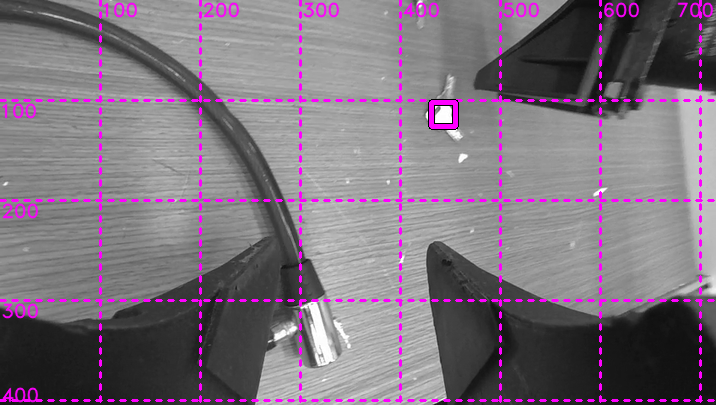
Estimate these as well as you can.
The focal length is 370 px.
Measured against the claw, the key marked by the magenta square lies right.
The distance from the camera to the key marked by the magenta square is 302 mm.
